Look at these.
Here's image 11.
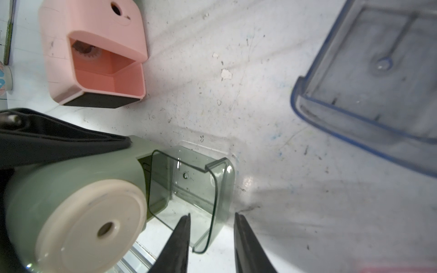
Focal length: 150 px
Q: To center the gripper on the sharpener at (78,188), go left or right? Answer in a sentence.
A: In this image, the sharpener at (78,188) sits on the gripper's left.
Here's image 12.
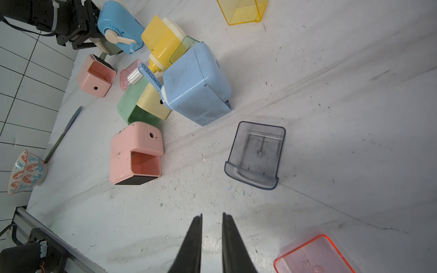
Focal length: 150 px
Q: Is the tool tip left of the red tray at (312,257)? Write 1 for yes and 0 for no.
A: 1
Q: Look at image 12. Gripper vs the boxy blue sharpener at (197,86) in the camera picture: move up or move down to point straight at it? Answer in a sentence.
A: Aiming the end effector at the boxy blue sharpener at (197,86) requires, in the camera image, a move up.
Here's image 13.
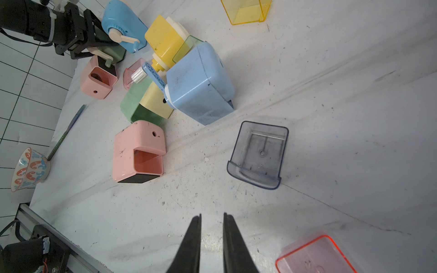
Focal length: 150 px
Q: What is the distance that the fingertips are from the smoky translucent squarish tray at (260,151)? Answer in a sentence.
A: The gap between the jaw tips and the smoky translucent squarish tray at (260,151) is about 4.4 inches.
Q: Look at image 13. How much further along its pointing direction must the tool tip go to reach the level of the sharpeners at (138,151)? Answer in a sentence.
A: The remaining forward travel before the fingers are even with the sharpeners at (138,151) is 4.9 inches.
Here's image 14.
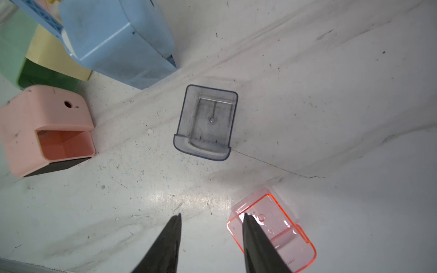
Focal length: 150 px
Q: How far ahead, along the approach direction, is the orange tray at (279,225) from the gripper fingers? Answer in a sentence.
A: The gripper's remaining advance to be level with the orange tray at (279,225) is 1.6 inches.
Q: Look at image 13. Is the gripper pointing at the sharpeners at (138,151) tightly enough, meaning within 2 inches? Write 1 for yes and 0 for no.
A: 0
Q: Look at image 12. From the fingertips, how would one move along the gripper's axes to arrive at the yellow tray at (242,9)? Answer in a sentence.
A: The end effector reaches the yellow tray at (242,9) with its fingertips after moving 1.8 inches to the right, 5.8 inches up and 9.6 inches forward.
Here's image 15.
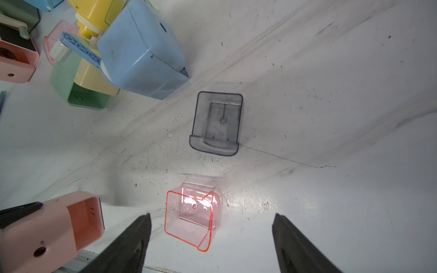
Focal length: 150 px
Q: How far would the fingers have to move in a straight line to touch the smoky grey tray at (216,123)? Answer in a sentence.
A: The distance from the fingertips to the smoky grey tray at (216,123) is 4.6 inches.
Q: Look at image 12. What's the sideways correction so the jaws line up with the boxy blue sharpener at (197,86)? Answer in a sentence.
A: The lateral offset of the boxy blue sharpener at (197,86) from the gripper fingertips is 0.7 inches to the left.
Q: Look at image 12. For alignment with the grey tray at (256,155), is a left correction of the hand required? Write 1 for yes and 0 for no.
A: 0
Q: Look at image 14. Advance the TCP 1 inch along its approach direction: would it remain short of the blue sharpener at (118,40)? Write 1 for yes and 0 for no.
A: 1
